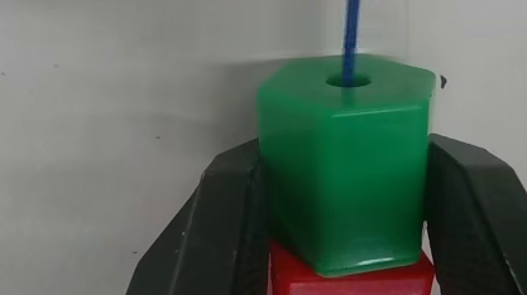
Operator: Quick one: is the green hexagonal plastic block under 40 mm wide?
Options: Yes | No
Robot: Yes
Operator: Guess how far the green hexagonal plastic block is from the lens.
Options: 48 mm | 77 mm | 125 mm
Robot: 77 mm
